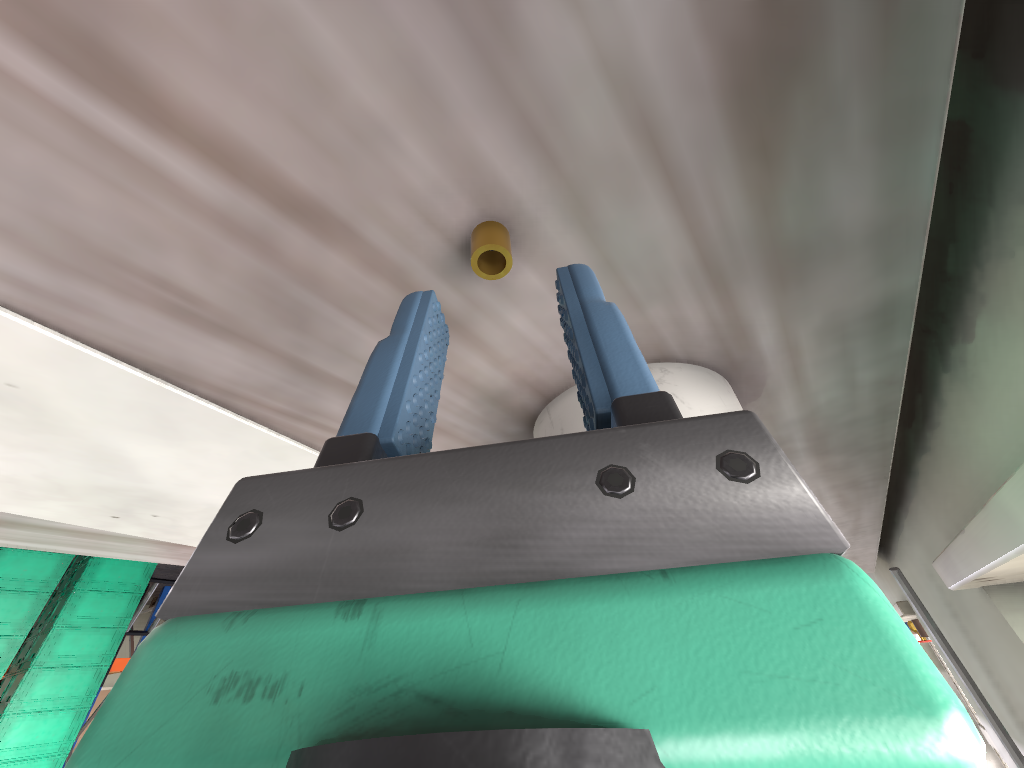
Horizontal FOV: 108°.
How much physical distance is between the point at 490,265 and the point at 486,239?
1.4 centimetres

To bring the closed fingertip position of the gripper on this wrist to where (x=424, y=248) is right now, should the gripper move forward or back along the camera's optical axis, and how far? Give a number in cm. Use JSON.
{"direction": "forward", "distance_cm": 3.5}

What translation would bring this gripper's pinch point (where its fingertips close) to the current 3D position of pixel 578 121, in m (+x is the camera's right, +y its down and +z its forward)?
(0.026, -0.060, 0.003)

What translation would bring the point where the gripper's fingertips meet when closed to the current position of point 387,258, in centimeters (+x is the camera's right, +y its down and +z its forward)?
(-4.8, -2.7, 3.8)

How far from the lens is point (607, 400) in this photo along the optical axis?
6.7 centimetres

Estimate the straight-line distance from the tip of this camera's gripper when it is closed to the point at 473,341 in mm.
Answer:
83

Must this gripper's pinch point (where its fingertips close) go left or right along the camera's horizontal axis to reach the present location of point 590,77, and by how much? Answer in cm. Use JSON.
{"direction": "right", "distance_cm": 2.8}

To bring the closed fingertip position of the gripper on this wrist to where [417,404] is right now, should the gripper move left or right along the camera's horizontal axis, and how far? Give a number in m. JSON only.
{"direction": "left", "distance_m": 0.017}

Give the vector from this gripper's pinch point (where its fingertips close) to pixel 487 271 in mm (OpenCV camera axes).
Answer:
(-6, -19, 30)

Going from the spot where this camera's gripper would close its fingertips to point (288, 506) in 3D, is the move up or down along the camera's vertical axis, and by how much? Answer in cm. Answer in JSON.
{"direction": "down", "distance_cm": 4.2}

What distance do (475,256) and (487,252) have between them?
1.8 centimetres

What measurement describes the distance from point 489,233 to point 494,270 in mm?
14

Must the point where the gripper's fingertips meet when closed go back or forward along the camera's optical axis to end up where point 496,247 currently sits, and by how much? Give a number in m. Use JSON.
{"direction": "forward", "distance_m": 0.019}

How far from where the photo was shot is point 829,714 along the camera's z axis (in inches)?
1.09

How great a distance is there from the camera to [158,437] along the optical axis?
247 millimetres

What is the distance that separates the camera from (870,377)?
0.825ft

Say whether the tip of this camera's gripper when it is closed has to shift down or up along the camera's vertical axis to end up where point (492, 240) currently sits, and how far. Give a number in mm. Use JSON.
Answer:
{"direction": "up", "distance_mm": 28}

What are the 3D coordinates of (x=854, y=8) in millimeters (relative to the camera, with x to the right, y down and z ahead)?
(95, -104, 104)

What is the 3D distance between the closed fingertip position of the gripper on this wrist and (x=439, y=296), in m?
0.065

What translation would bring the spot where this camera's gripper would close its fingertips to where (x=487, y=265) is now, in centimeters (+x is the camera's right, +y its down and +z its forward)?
(-0.6, -2.2, 3.2)
